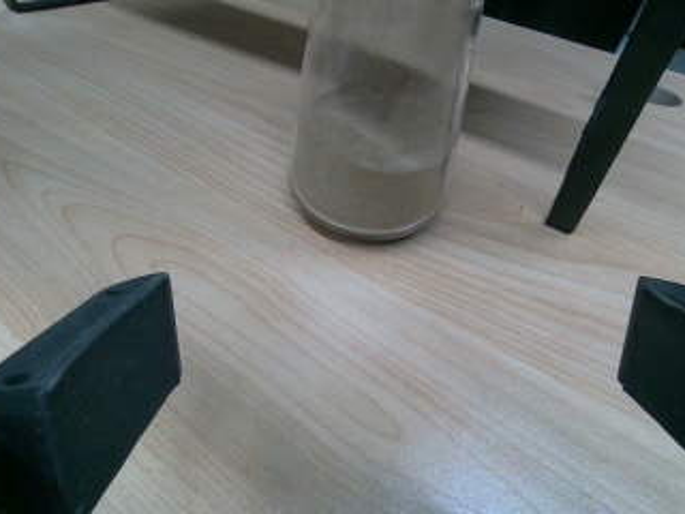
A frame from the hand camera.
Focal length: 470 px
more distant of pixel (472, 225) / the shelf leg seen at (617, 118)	Pixel (472, 225).
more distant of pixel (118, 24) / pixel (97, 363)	Pixel (118, 24).
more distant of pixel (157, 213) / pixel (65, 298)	Pixel (157, 213).
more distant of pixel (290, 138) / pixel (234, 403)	Pixel (290, 138).
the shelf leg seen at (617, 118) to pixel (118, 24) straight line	0.267 meters.
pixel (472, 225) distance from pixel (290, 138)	0.086 meters.
